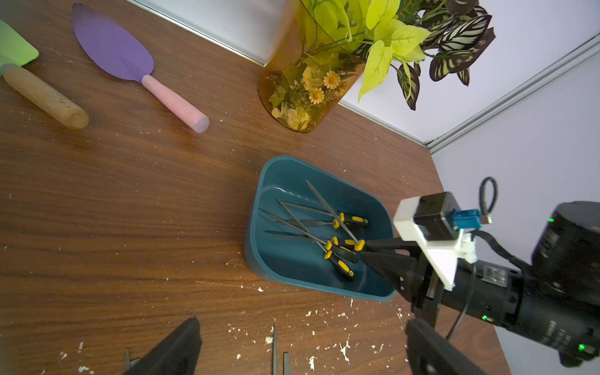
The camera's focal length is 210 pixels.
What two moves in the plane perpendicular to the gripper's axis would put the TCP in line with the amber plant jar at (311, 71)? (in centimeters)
Right: 1.7 centimeters and up: 11.3 centimeters.

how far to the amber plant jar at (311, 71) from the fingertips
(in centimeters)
34.0 centimeters.

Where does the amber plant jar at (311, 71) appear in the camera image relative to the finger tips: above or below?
Above.

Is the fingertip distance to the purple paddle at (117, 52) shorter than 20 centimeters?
No.

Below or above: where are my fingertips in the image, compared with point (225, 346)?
Above.

